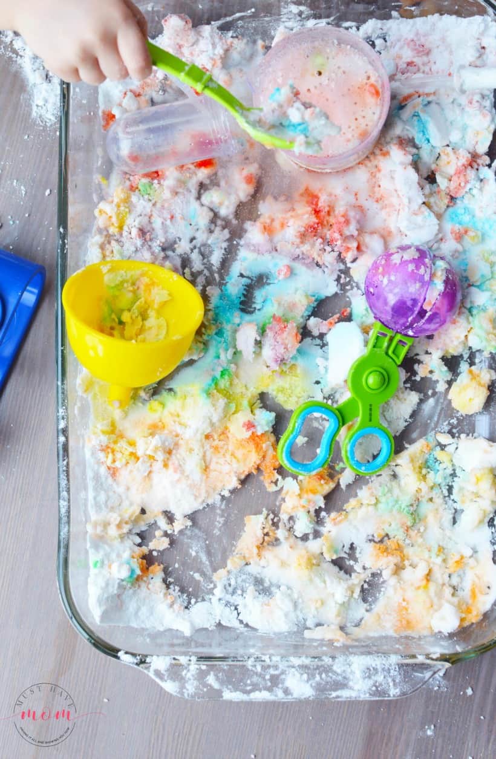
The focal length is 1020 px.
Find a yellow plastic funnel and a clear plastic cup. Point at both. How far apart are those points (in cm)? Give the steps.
Yellow plastic funnel: pixel (120, 350), depth ≈ 51.6 cm
Clear plastic cup: pixel (330, 89), depth ≈ 55.1 cm
Offset across the image ≈ 17.9 cm
Depth offset = 55.1 − 51.6 = 3.5 cm
Total distance = √(offset across the image² + depth offset²) = √(17.9² + 3.5²) = 18.2 cm
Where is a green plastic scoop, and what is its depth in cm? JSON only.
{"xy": [215, 93], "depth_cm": 49.0}
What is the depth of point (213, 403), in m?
0.55
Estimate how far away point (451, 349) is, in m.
0.56
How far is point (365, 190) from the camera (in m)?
0.56
